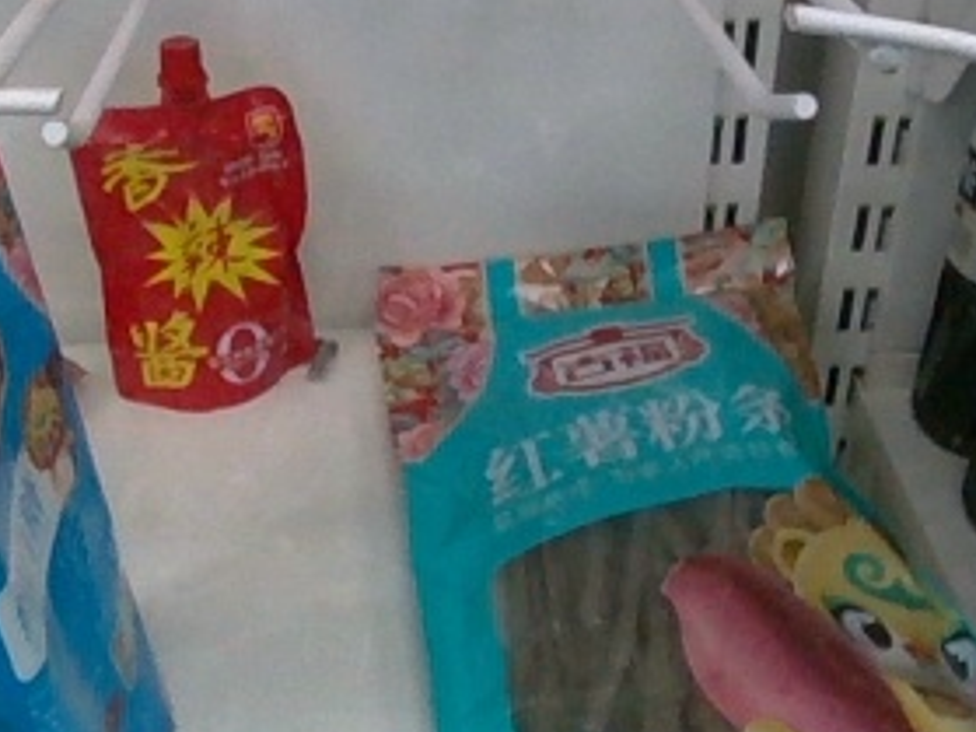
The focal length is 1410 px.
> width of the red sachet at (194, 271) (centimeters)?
~9.3 cm
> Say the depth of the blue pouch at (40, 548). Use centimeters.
~40.8 cm
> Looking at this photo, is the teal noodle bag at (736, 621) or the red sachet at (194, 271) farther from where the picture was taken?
The red sachet
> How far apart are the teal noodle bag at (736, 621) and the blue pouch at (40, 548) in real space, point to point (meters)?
~0.225 m
